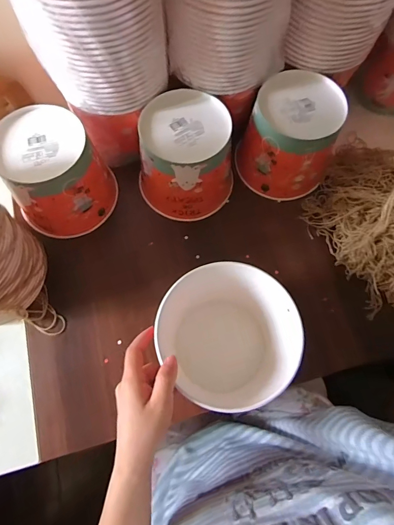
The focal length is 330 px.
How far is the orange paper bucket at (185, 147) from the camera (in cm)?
53.1
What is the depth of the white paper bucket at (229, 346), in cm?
44.2
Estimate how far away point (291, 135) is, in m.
0.482
